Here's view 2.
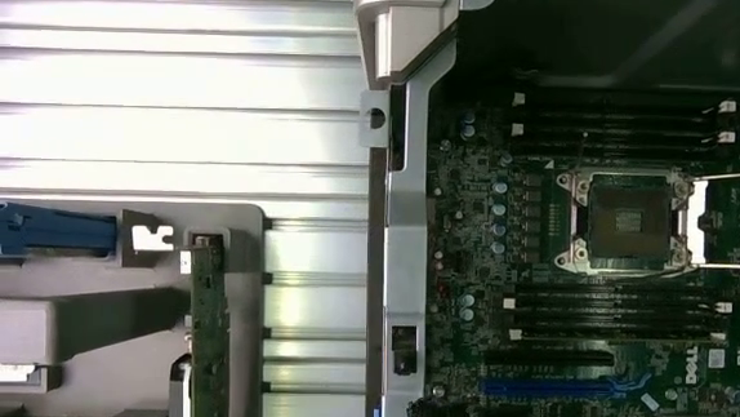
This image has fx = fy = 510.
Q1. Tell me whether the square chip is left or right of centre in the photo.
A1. Right.

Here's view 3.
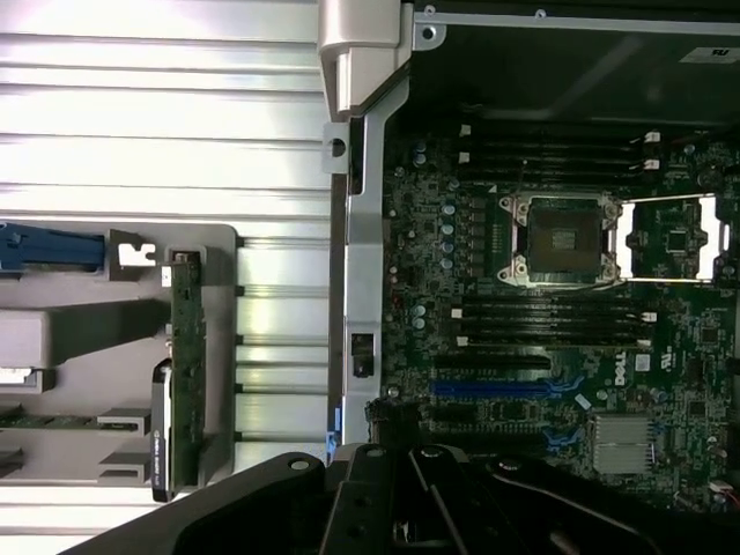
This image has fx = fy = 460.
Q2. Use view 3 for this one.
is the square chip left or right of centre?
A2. Right.

